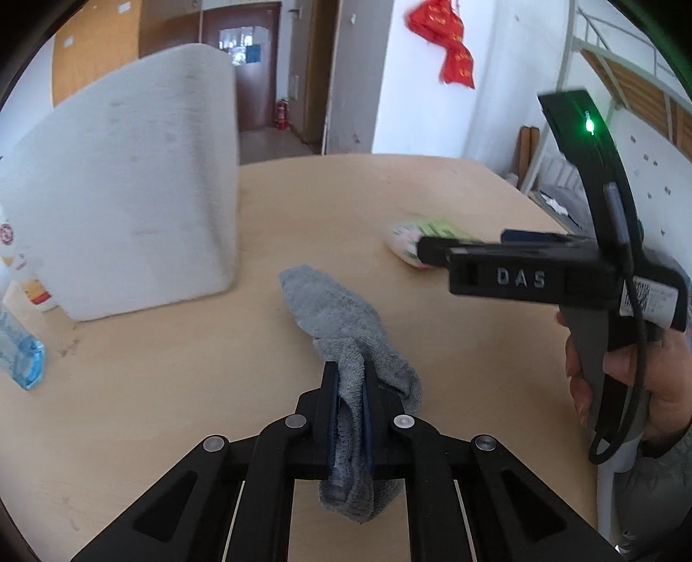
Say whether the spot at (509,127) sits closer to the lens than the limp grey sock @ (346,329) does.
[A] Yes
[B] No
B
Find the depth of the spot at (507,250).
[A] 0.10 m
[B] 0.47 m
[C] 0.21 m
A
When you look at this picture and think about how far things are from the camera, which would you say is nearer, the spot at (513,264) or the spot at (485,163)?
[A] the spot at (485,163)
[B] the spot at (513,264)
B
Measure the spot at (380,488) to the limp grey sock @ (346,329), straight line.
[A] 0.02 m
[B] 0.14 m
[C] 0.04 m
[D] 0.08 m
D
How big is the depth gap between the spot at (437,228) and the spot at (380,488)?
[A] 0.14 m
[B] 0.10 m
A
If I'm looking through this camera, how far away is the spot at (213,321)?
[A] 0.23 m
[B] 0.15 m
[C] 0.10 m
B
